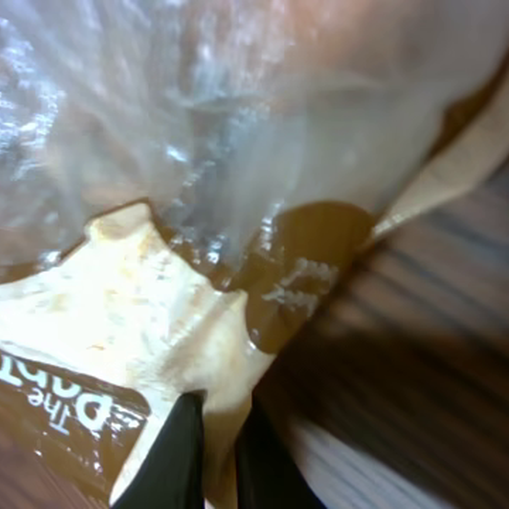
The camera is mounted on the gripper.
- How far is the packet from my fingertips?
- It's 0.059 m.
